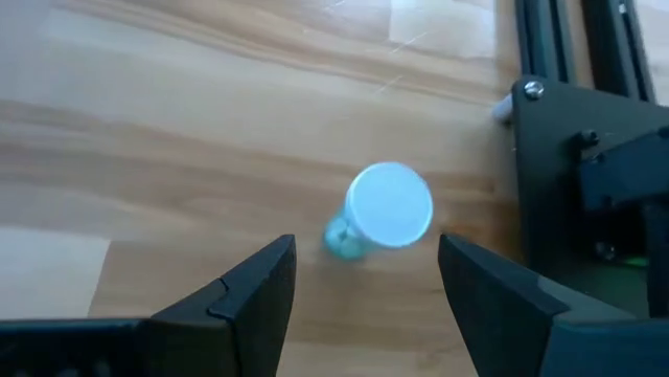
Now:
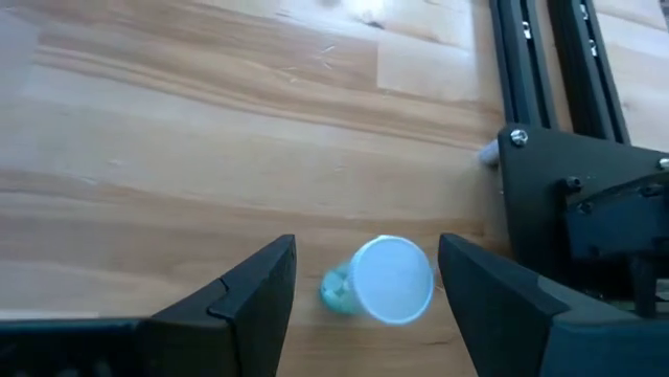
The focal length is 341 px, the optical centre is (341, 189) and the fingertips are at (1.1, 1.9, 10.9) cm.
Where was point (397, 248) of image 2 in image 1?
[398, 172]
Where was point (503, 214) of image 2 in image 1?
[514, 170]
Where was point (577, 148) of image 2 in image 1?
[596, 104]
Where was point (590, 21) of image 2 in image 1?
out of view
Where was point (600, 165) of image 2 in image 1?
[620, 123]
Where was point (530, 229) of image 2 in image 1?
[542, 184]
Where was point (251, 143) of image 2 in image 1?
[261, 91]
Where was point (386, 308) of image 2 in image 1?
[384, 233]
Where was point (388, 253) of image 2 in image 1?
[388, 177]
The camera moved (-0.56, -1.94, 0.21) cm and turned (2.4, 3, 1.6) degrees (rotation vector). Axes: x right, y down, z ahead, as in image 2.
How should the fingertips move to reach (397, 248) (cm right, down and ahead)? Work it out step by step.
Match in image 1: (398, 172)
Lens distortion: small
Corrected for the turn = (398, 172) rotated by (-2.4, -3, -1.6) degrees = (379, 185)
Parallax in y = 185 − 248 = -63 px
Pixels from centre = 185 − 189 = -4 px
Depth = (focal length × move down − pixels from centre × move ahead) / parallax = (341 × (-1.94) − (-4) × 0.21) / (-63) = (-661.54 − (-0.84)) / (-63) = -660.7 / (-63) = 10.5 cm
Right of the camera = (x − centre x) × depth / focal length = (397 − 341) × 10.5 / 341 = 1.7 cm
Down from the camera = (y − centre y) × depth / focal length = (248 − 189) × 10.5 / 341 = 1.8 cm
From the fingertips = (right, down, depth) − fingertips = (1.7, 1.8, 10.5) − (1.1, 1.9, 10.9) = (0.6, -0.1, -0.4) cm
Is that point where the fingertips would close? yes
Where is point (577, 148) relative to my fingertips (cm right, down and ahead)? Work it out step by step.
Match in image 1: (596, 104)
Lens distortion: small
Corrected for the turn = (596, 104) rotated by (-2.4, -3, -1.6) degrees = (565, 115)
Parallax in y = 115 − 148 = -33 px
Pixels from centre = 115 − 189 = -74 px
Depth = (focal length × move down − pixels from centre × move ahead) / parallax = (341 × (-1.94) − (-74) × 0.21) / (-33) = (-661.54 − (-15.54)) / (-33) = -646 / (-33) = 19.6 cm
Right of the camera = (x − centre x) × depth / focal length = (577 − 341) × 19.6 / 341 = 13.6 cm
Down from the camera = (y − centre y) × depth / focal length = (148 − 189) × 19.6 / 341 = -2.4 cm
From the fingertips = (right, down, depth) − fingertips = (13.6, -2.4, 19.6) − (1.1, 1.9, 10.9) = (12.5, -4.3, 8.7) cm
Is that point where the fingertips would close? no
